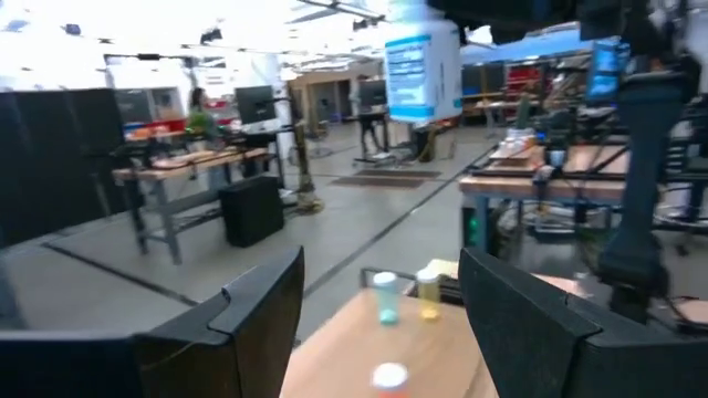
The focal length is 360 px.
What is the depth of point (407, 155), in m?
6.107
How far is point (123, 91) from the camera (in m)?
4.192
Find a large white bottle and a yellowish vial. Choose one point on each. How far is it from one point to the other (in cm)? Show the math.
Large white bottle: at (424, 62), depth: about 24.3 cm
Yellowish vial: at (428, 276), depth: about 44.3 cm
Offset across the image: about 19.3 cm
Depth offset = 44.3 - 24.3 = 20.0 cm
Distance = sqrt(offset across the image^2 + depth offset^2) = sqrt(19.3^2 + 20.0^2) = 27.8 cm
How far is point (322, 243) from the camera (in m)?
3.291
